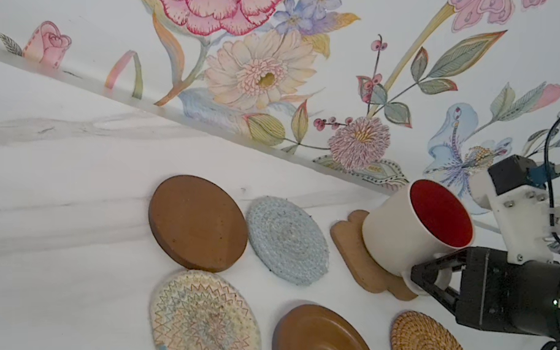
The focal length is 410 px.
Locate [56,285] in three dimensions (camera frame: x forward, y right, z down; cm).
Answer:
(29.9, -18.0, 8.4)

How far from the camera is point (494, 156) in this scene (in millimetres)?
725

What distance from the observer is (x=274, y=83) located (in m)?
0.56

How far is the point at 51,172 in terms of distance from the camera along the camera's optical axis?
0.36 m

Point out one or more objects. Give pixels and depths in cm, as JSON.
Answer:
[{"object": "tan flower-shaped coaster", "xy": [366, 264], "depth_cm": 52.3}]

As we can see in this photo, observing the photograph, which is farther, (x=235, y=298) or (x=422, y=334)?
(x=422, y=334)

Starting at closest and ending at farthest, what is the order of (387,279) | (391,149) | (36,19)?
(36,19) < (387,279) < (391,149)

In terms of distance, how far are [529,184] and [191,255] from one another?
30.3 cm

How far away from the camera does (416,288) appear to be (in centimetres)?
51.8

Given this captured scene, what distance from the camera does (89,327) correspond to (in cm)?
29.5

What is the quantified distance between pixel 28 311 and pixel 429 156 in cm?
59.6

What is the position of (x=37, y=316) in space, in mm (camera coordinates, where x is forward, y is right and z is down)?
(275, -183, 102)

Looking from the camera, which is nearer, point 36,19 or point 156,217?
point 156,217

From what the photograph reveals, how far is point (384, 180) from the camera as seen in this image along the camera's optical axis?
71.6 cm

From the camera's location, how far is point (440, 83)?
617mm

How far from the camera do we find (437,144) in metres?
0.69

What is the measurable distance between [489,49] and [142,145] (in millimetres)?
433

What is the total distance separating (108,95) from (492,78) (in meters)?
0.49
